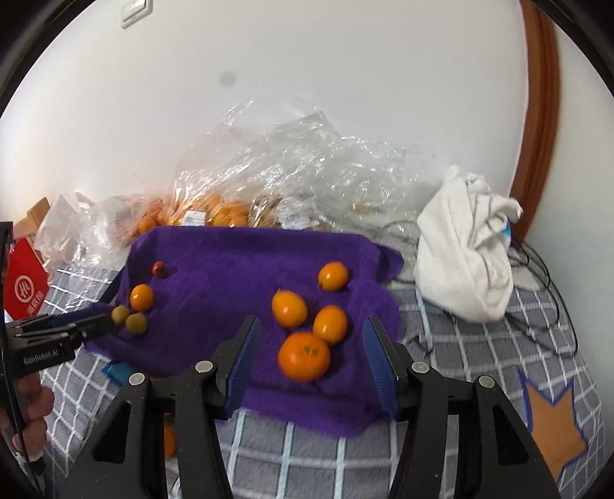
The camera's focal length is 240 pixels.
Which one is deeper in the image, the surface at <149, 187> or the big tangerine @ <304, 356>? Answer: surface at <149, 187>
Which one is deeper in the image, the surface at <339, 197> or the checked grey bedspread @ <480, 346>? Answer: surface at <339, 197>
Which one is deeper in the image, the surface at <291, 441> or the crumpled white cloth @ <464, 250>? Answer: crumpled white cloth @ <464, 250>
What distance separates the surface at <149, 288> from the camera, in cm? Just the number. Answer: 24.4
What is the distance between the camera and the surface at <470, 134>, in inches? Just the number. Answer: 12.6
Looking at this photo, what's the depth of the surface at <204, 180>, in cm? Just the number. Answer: 37.0
